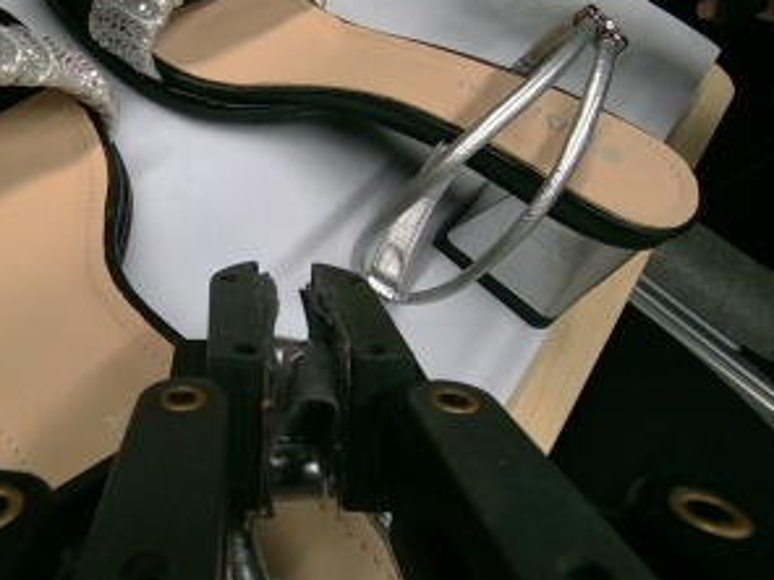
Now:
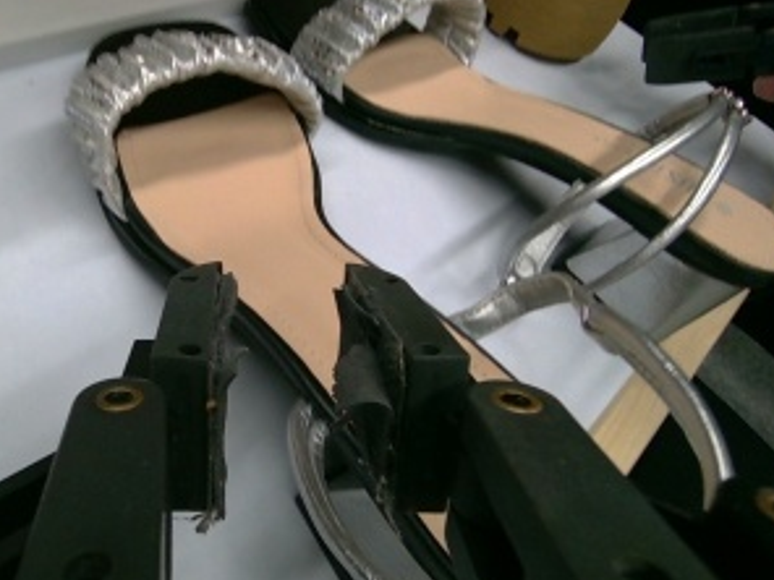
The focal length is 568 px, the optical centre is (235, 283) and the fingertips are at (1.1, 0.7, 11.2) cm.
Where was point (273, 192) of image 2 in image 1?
[51, 226]
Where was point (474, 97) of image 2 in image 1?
[324, 48]
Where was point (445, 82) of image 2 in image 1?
[290, 33]
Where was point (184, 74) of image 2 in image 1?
out of view
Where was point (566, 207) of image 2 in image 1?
[426, 179]
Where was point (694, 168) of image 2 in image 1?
[576, 105]
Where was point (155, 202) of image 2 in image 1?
out of view
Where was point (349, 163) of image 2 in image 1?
[176, 155]
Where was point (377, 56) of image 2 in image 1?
[202, 13]
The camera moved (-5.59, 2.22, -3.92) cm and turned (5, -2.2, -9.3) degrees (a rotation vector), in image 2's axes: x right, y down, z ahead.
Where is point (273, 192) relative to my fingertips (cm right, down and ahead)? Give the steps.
In image 1: (51, 226)
Lens distortion: small
With the camera's turn undone = (51, 226) rotated by (-5, 2.2, 9.3) degrees = (83, 249)
Disparity in x = 83 - 273 = -190 px
Pixels from centre = 83 - 235 = -152 px
Depth = (focal length * move right - pixels from centre * move ahead) / disparity = (568 * (-5.59) - (-152) * (-3.92)) / (-190) = (-3175.12 - 595.84) / (-190) = -3770.96 / (-190) = 19.8 cm
Right of the camera = (x - centre x) * depth / focal length = (273 - 235) * 19.8 / 568 = 1.3 cm
Down from the camera = (y - centre y) * depth / focal length = (192 - 283) * 19.8 / 568 = -3.2 cm
From the fingertips = (right, down, depth) - fingertips = (1.3, -3.2, 19.8) - (1.1, 0.7, 11.2) = (0.2, -3.9, 8.6) cm
Between the fingers? no
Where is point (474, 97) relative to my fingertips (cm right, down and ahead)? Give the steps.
In image 1: (324, 48)
Lens distortion: small
With the camera's turn undone = (324, 48) rotated by (-5, 2.2, 9.3) degrees = (376, 121)
Disparity in x = 376 - 474 = -98 px
Pixels from centre = 376 - 235 = 141 px
Depth = (focal length * move right - pixels from centre * move ahead) / disparity = (568 * (-5.59) - 141 * (-3.92)) / (-98) = (-3175.12 - (-552.72)) / (-98) = -2622.4 / (-98) = 26.8 cm
Right of the camera = (x - centre x) * depth / focal length = (474 - 235) * 26.8 / 568 = 11.3 cm
Down from the camera = (y - centre y) * depth / focal length = (97 - 283) * 26.8 / 568 = -8.8 cm
From the fingertips = (right, down, depth) - fingertips = (11.3, -8.8, 26.8) - (1.1, 0.7, 11.2) = (10.2, -9.5, 15.6) cm
Between the fingers? no
